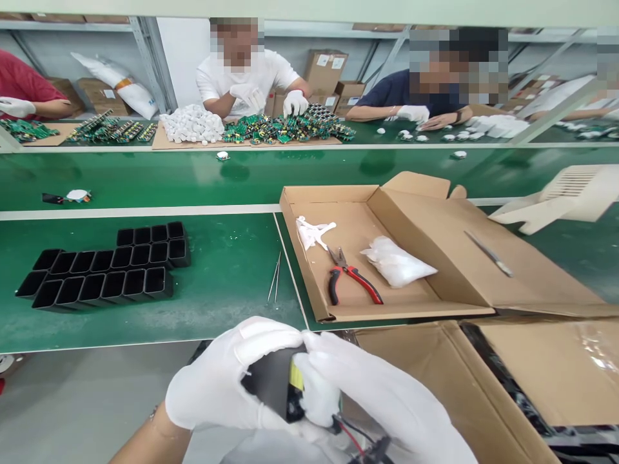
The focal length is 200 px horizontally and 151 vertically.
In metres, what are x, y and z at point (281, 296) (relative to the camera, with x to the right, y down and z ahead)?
(-0.053, 0.157, 0.379)

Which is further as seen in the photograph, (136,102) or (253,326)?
(136,102)

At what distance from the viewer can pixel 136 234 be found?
1.051 ft

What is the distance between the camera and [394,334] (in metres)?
0.426

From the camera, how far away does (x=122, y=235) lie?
0.311 metres

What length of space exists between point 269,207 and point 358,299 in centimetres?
33.8

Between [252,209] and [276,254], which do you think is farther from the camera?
[252,209]

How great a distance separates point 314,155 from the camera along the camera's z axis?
3.430 feet

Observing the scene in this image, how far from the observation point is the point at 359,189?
686 millimetres

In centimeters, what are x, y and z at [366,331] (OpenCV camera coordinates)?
(9.9, 25.2, 44.3)

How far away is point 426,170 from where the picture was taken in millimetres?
1542

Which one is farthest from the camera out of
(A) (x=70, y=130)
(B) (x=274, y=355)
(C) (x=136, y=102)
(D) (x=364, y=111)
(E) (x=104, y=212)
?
(C) (x=136, y=102)

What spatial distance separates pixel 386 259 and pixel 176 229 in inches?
16.38

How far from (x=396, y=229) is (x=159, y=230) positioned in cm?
53.9

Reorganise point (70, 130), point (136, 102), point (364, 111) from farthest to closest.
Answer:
point (136, 102)
point (364, 111)
point (70, 130)

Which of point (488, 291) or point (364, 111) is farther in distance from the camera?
point (364, 111)

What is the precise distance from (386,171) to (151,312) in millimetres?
1663

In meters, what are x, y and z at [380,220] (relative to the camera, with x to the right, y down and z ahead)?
(0.163, -0.037, 0.601)

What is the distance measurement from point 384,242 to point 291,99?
0.786m

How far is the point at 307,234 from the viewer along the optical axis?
1.608 feet

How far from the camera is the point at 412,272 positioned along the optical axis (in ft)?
1.482

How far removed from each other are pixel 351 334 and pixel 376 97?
132.4cm

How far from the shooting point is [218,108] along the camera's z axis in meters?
0.807
